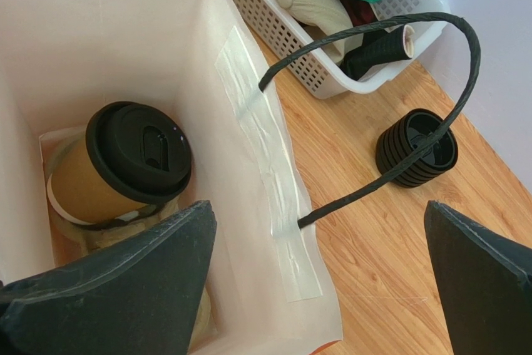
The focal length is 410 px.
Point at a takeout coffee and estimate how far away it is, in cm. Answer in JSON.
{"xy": [122, 171], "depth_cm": 29.7}
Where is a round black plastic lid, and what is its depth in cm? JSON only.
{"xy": [136, 142], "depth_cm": 30.9}
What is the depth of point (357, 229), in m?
0.515
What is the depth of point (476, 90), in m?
0.641
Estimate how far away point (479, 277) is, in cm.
10.0
